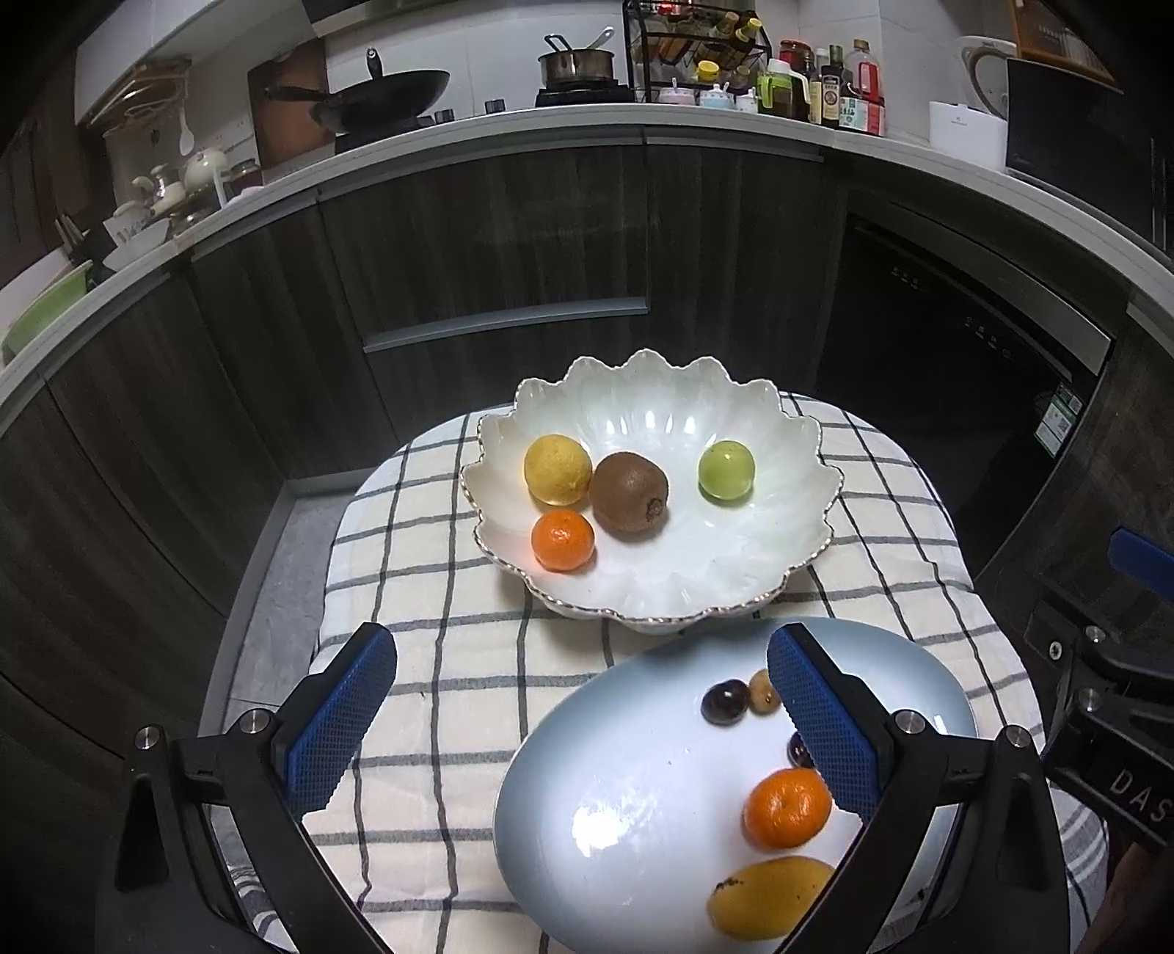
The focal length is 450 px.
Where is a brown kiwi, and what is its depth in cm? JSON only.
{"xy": [629, 488], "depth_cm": 33.1}
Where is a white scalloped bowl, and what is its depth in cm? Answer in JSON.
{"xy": [715, 558], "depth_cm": 33.7}
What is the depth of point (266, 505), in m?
0.98
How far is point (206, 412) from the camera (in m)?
0.74
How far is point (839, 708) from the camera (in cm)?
7.1
